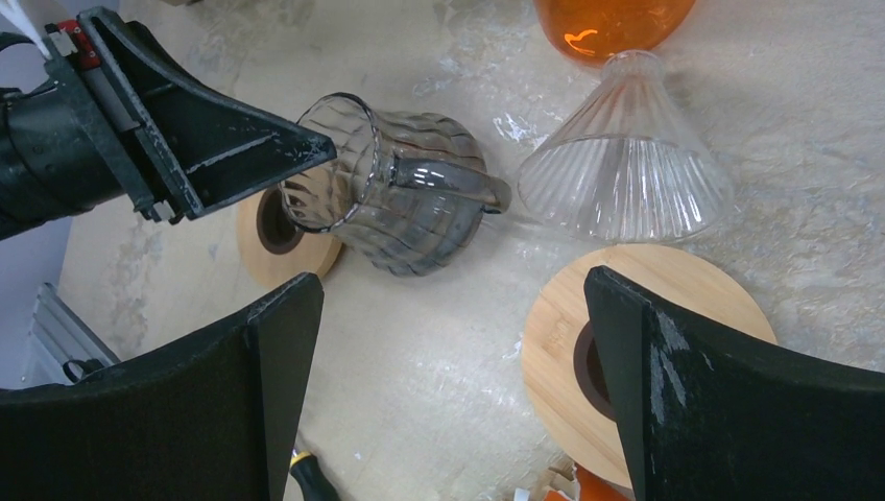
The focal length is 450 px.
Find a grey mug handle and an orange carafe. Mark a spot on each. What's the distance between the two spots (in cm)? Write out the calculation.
Grey mug handle: at (447, 177), depth ~ 22.9 cm
Orange carafe: at (594, 28), depth ~ 26.1 cm
Gap in the image plane ~ 12.6 cm
Depth gap = 26.1 - 22.9 = 3.2 cm
Distance = sqrt(gap in the image plane**2 + depth gap**2) = sqrt(12.6**2 + 3.2**2) = 13.0 cm
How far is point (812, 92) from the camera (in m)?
0.21
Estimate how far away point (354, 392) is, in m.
0.34
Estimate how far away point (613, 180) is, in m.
0.26
